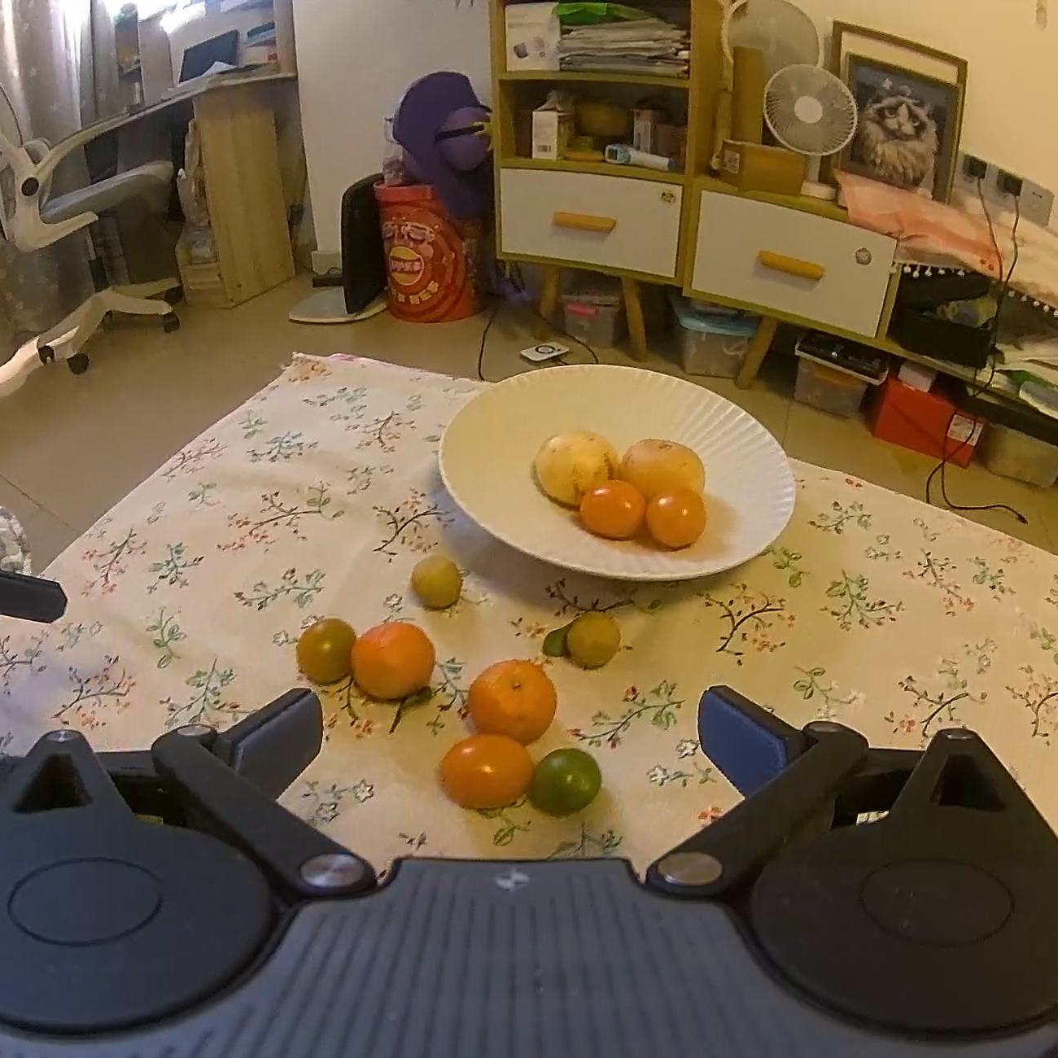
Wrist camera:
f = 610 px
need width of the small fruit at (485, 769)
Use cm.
3.8 cm

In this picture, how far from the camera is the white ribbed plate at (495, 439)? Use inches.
15.0 in

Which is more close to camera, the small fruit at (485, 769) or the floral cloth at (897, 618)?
the small fruit

